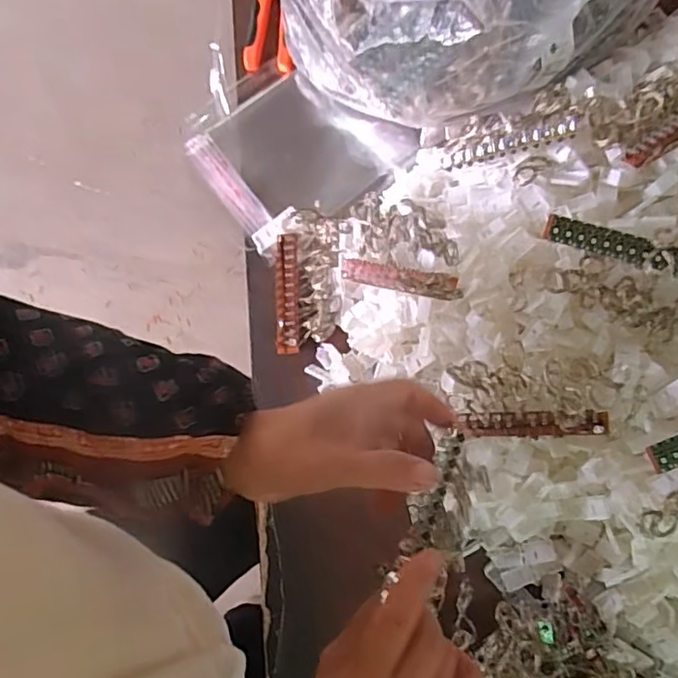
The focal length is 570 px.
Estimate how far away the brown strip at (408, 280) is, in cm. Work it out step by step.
Endpoints: (340, 269), (461, 290)
Physical size ≈ 11.2 cm
Size in pixels = √((461 − 340)² + (290 − 269)²) = 123 px
Depth = focal length × physical size ÷ size in pixels = 570 × 11.2 ÷ 123 = 51.9 cm
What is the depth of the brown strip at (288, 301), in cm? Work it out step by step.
Endpoints: (286, 234), (289, 355)
Physical size ≈ 12.5 cm
Size in pixels = √((289 − 286)² + (355 − 234)²) = 121 px
Depth = focal length × physical size ÷ size in pixels = 570 × 12.5 ÷ 121 = 58.9 cm
